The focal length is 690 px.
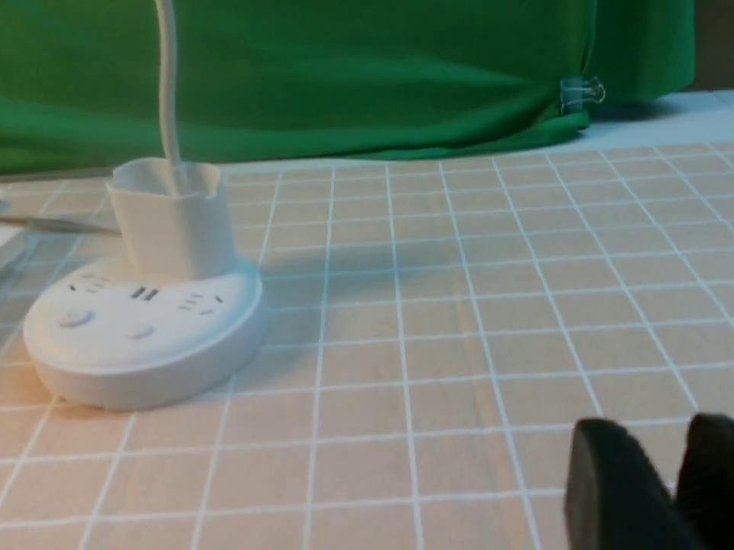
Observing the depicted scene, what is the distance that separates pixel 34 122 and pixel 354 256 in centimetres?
33.8

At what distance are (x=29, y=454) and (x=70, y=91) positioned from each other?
1.255 ft

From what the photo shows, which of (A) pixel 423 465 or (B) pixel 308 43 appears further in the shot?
(B) pixel 308 43

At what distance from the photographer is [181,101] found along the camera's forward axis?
62.2 cm

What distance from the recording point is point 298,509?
0.309 metres

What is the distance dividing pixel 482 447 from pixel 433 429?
0.086 ft

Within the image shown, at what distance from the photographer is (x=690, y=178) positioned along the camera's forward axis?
568 mm

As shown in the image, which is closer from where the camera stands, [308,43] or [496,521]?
[496,521]

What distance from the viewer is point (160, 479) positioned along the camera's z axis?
0.328 m

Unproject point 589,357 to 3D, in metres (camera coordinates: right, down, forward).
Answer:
(0.125, 0.046, 0.386)

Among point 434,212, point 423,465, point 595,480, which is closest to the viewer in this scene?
point 595,480

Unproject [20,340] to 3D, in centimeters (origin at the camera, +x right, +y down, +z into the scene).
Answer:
(-21.1, 4.0, 42.9)

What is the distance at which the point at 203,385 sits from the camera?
1.229ft

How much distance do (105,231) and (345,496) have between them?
12.83 inches

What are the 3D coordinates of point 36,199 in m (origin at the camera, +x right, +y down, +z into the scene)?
(-0.279, -0.064, 0.596)

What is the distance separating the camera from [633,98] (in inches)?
26.56

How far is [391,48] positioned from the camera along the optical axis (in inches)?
23.84

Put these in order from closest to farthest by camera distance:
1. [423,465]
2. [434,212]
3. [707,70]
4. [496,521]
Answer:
[496,521] → [423,465] → [434,212] → [707,70]

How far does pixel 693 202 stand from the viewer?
20.96 inches

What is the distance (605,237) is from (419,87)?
0.740 feet

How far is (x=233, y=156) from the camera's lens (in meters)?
0.638

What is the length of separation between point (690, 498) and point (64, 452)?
311 millimetres

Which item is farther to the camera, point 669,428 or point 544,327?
point 544,327
